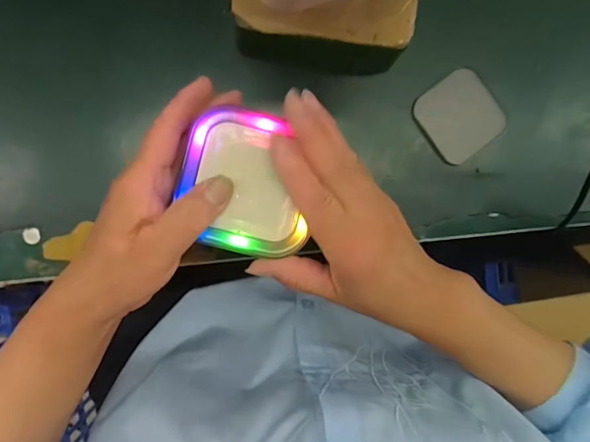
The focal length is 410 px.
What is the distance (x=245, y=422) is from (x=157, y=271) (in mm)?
100

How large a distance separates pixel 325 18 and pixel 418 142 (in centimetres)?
12.5

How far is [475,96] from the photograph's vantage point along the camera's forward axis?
13.33 inches

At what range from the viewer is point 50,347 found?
10.20 inches

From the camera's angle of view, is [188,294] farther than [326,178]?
Yes

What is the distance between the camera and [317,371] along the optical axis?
0.304 meters

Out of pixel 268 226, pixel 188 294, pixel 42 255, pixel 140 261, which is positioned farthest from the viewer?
pixel 188 294

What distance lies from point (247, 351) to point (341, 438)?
0.448ft

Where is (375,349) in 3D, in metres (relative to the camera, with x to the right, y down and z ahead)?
(0.072, 0.114, 0.365)

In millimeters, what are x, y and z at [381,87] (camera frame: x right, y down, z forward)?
(71, -109, 333)

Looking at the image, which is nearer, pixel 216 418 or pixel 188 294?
pixel 216 418

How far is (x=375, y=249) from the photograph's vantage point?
25.0 cm

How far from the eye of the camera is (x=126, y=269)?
9.30 inches

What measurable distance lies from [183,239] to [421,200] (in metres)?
0.201

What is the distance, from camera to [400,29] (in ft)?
0.950

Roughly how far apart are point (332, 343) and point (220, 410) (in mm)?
131

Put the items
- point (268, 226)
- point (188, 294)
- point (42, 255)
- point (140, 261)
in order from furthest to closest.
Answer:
point (188, 294) > point (42, 255) > point (268, 226) > point (140, 261)

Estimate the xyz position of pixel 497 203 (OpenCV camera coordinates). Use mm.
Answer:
(174, -15, 348)

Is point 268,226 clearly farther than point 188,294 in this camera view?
No

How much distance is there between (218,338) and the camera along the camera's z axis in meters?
0.372

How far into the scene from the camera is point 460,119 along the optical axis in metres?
0.340

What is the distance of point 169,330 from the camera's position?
0.397m

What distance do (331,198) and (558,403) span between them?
220 mm
